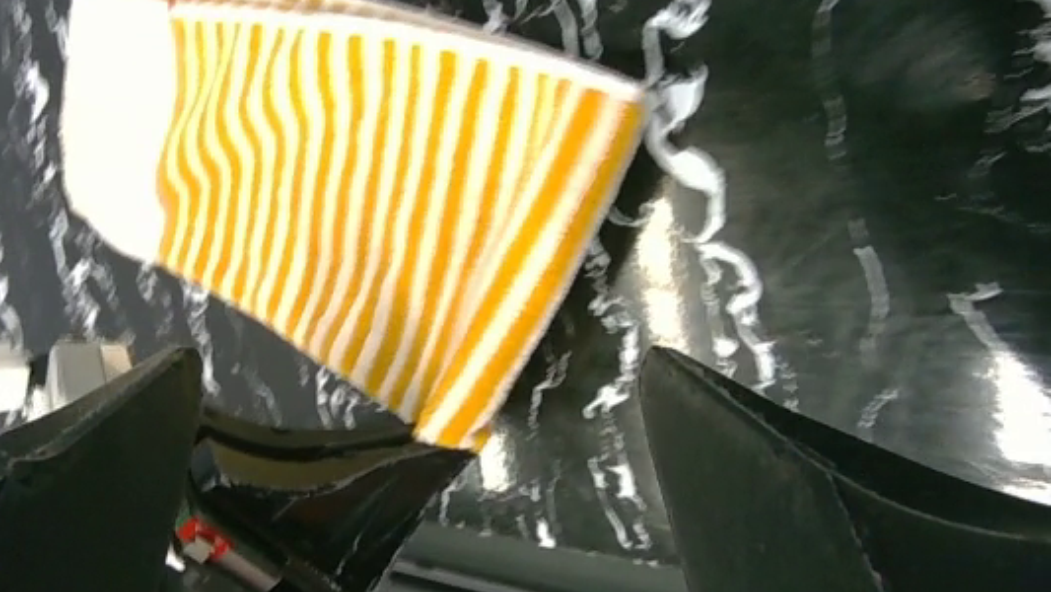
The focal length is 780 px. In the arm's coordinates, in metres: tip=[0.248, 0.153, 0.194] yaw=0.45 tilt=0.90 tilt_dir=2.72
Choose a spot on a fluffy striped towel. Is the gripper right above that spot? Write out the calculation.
Fluffy striped towel: pixel (383, 176)
Where the gripper would land: (734, 226)
Gap right in the picture ≈ -0.152 m
Gap up in the picture ≈ 0.011 m
Picture right, in the arm's axes = (cos(yaw), sin(yaw)) = (cos(0.45), sin(0.45)) = (0.900, 0.435)
Picture up, in the arm's axes = (-sin(yaw), cos(yaw)) = (-0.435, 0.900)
Move = gap right · picture right + gap up · picture up = -0.152 · (0.900, 0.435) + 0.011 · (-0.435, 0.900) = (-0.142, -0.056) m
Goal = tip + move = (0.248, 0.153) + (-0.142, -0.056) = (0.106, 0.097) m
Length of the move = √((-0.142)² + (-0.056)²) = 0.153 m
Lined up (within 0.02 m)? 0.153 ≥ 0.02, so no
